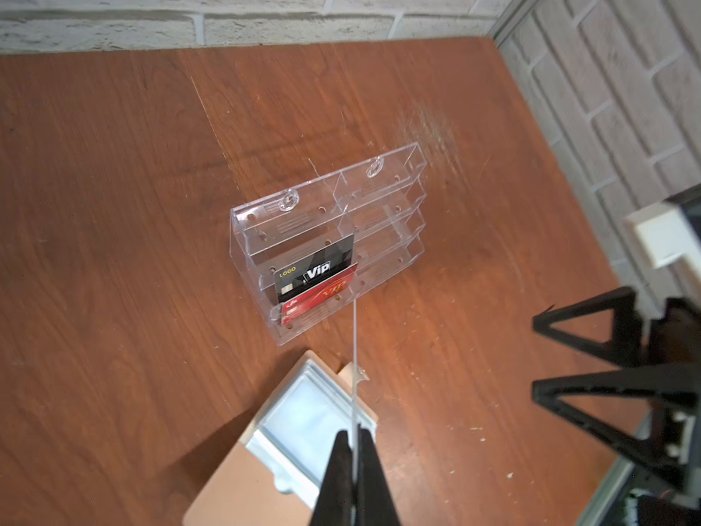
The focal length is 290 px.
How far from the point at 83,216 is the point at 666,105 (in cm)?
81.7

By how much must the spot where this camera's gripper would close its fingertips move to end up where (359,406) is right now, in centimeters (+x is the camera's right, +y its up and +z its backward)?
(0.8, -8.6, -20.5)

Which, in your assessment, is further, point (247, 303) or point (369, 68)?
point (369, 68)

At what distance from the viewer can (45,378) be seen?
0.776ft

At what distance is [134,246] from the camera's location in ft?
0.92

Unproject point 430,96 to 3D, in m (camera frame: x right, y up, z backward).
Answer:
(0.130, 0.255, -0.487)

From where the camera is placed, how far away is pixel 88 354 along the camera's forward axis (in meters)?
0.25

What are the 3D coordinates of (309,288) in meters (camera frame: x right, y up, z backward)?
(-0.038, -0.022, -0.271)

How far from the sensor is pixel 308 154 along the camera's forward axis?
373mm

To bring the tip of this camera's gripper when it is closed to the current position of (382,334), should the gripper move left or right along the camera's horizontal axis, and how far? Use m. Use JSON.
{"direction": "right", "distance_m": 0.036}

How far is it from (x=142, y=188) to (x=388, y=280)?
0.908 ft

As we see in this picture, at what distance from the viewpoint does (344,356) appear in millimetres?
320

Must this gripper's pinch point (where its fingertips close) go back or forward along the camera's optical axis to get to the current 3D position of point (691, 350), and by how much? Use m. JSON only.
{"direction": "forward", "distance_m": 0.061}

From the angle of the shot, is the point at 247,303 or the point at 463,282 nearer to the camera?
the point at 247,303

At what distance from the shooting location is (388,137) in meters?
0.43

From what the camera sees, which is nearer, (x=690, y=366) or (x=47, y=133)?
(x=690, y=366)

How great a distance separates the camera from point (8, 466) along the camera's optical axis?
216 mm

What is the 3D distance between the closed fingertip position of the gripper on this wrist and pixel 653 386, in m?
0.17

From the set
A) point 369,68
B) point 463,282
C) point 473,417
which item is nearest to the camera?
point 473,417

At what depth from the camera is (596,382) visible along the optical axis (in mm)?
167

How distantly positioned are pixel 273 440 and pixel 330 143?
1.063ft

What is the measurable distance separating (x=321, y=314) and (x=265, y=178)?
0.525ft

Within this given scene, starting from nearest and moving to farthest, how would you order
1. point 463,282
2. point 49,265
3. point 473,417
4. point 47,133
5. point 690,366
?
point 690,366 < point 49,265 < point 47,133 < point 473,417 < point 463,282

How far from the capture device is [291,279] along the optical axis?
0.27 meters

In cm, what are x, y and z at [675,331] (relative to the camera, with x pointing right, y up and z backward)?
(18.9, -3.7, -16.7)

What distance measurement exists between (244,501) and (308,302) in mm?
160

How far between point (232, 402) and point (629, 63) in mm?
770
